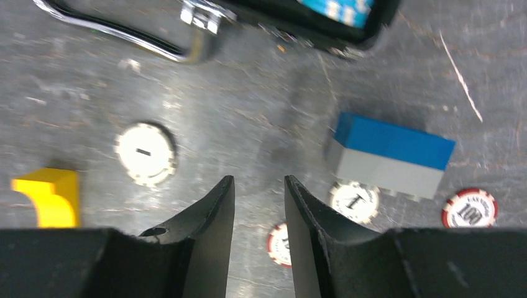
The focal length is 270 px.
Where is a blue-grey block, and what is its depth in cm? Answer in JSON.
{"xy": [412, 179], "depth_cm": 16.4}
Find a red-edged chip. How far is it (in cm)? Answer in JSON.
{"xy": [471, 208], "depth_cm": 20.0}
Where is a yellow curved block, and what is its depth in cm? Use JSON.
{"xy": [50, 185], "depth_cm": 17.4}
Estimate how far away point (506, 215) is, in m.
0.204
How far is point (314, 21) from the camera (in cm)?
13.5
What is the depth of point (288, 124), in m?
0.188
